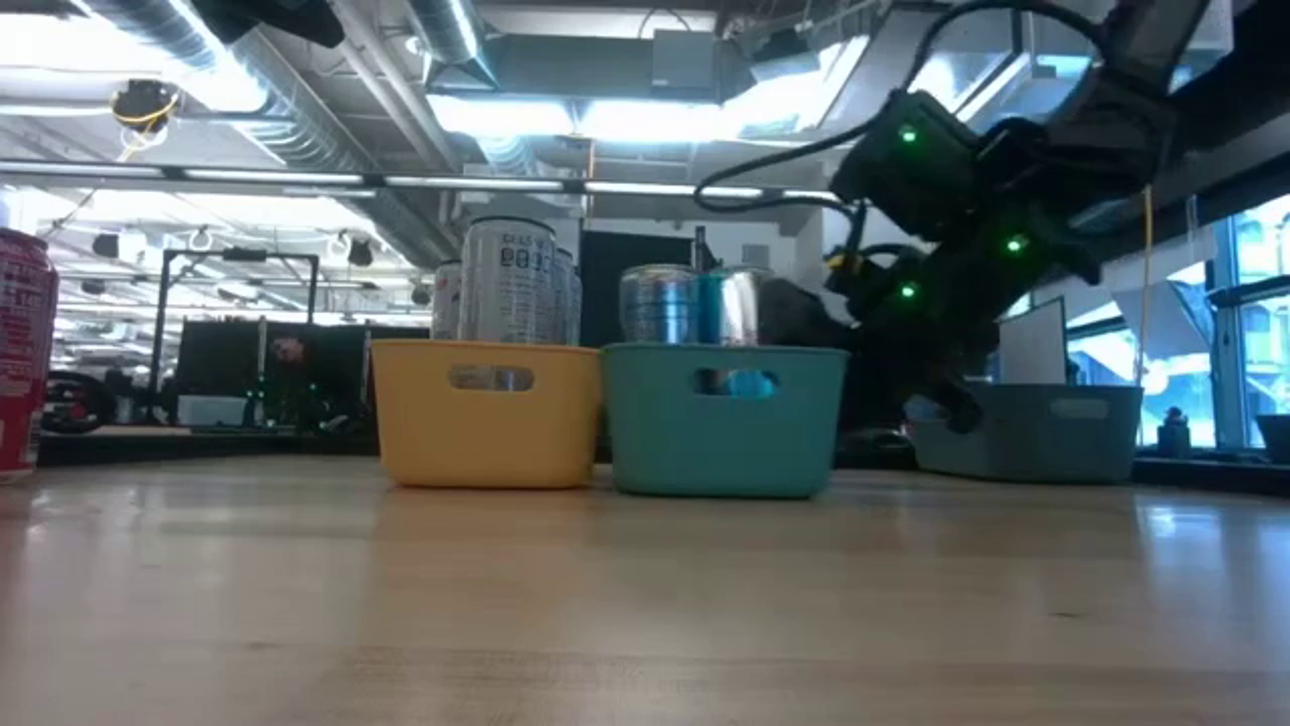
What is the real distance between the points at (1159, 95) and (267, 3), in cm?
47.6
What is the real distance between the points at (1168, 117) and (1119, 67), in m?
0.041
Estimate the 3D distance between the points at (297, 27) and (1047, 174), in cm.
41.4
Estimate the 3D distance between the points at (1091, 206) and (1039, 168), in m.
0.035
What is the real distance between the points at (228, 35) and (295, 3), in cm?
10.9
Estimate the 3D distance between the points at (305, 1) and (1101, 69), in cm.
43.2
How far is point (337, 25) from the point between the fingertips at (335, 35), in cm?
0.6
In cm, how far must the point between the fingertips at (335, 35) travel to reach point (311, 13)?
1.4
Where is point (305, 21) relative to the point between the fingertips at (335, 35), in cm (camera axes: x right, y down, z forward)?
-1.0, -0.1, -1.2
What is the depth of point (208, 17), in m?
0.378
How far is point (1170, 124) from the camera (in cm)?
35.8
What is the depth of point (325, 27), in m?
0.336
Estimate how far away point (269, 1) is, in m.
0.323
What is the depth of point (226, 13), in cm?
40.5
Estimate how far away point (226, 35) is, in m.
0.399
